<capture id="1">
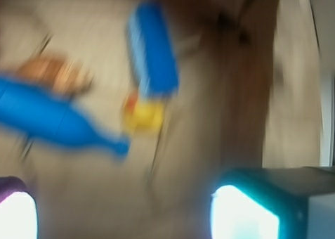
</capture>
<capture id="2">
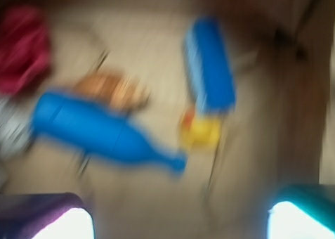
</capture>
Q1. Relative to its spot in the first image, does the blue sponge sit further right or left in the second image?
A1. Right.

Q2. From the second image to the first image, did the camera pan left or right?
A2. Right.

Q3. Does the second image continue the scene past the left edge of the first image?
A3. Yes.

